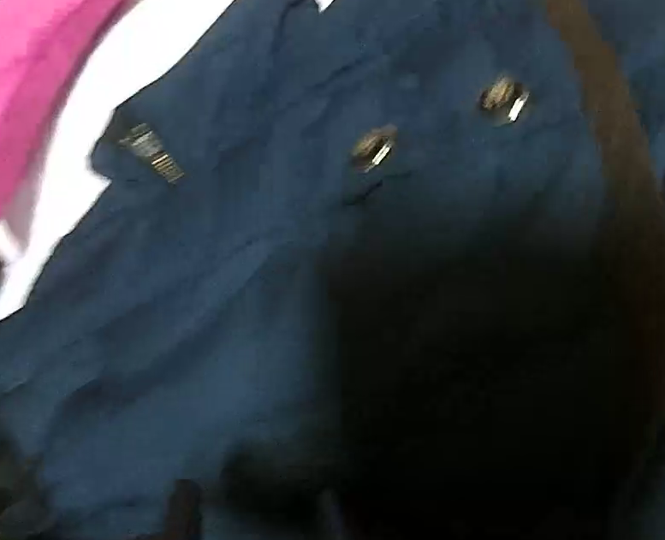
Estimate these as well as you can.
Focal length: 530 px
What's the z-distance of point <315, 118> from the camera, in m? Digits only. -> 0.181
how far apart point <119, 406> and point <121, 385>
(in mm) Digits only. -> 8
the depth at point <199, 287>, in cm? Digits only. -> 18.2
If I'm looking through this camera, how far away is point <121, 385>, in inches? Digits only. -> 7.5
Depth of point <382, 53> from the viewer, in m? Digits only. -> 0.175
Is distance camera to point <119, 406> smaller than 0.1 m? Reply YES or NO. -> NO
